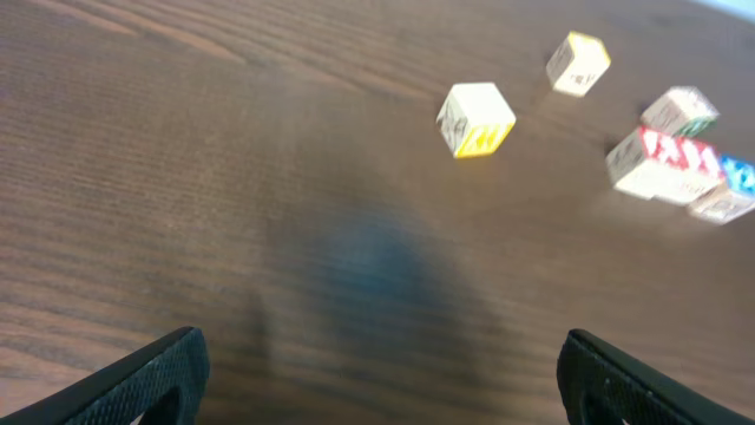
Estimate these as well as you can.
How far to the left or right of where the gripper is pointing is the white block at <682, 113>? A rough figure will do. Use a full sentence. Taken left-right from the claw, the white block at <682, 113> is located 223 mm to the right.
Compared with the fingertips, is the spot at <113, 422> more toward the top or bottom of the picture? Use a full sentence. The spot at <113, 422> is closer to the bottom edge than the fingertips.
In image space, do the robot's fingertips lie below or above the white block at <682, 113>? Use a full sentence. The robot's fingertips appear below the white block at <682, 113> in the photo.
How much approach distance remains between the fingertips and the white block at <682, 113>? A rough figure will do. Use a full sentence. In the gripper's forward direction, the gap from the tips to the white block at <682, 113> measures 214 mm.
